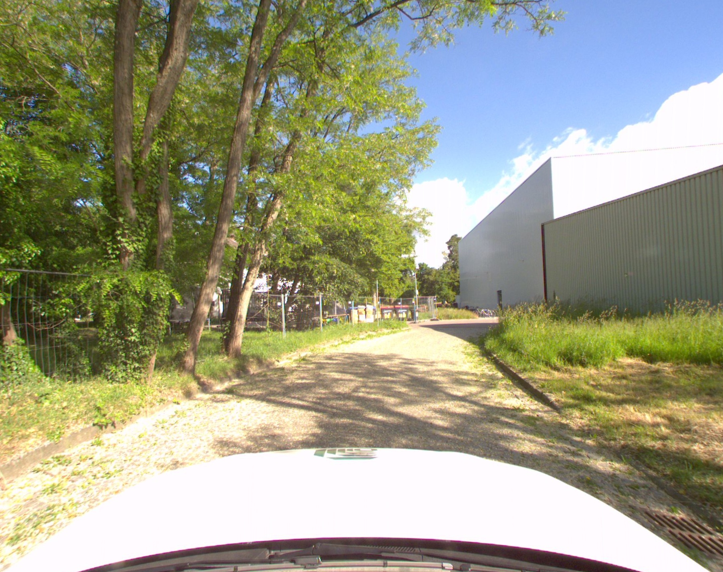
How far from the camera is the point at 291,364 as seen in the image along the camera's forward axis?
10.4 meters

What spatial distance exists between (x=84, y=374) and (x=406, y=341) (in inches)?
464

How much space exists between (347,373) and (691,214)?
1103 cm

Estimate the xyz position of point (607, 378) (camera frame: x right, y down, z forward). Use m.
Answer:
(4.33, 1.63, 7.09)

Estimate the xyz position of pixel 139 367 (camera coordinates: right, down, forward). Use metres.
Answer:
(-3.60, 1.30, 6.03)

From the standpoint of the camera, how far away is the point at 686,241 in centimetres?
1203

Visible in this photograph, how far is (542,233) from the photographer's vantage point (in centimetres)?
2255

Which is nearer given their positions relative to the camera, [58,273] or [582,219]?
[58,273]

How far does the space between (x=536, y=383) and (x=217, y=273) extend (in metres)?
6.21

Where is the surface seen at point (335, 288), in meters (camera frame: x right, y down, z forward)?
(-1.26, 0.16, 18.23)

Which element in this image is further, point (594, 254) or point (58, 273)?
point (594, 254)

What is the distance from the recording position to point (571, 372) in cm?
768

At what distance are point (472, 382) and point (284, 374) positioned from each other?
4103 mm

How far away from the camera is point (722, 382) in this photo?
6112 mm

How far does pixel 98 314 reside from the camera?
5672 millimetres

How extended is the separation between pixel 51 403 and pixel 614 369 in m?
9.30

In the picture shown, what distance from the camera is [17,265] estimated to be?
477 cm

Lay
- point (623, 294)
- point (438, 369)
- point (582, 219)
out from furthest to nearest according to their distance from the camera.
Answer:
1. point (582, 219)
2. point (623, 294)
3. point (438, 369)

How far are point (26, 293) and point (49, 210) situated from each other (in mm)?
1830

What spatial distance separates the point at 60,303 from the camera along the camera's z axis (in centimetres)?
585

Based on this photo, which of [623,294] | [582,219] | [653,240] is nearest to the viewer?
[653,240]

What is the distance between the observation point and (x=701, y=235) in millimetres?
11498

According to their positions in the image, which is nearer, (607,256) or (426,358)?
(426,358)
